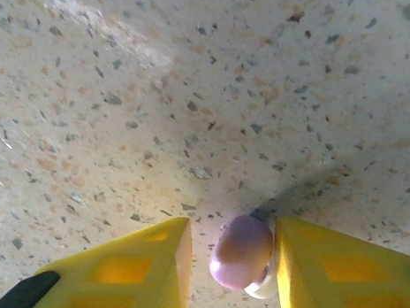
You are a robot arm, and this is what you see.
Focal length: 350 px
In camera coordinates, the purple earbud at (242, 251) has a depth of 9 cm.
